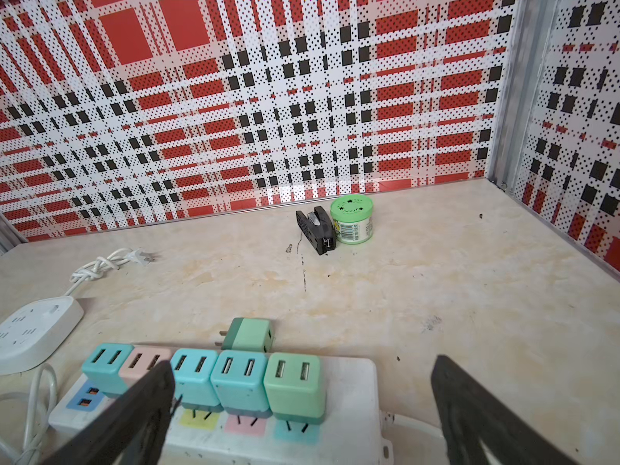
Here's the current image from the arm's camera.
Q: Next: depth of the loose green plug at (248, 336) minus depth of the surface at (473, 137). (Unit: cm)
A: approximately -25.2 cm
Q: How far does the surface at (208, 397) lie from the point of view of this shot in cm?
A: approximately 20.4 cm
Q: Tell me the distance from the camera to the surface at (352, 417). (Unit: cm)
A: approximately 19.9 cm
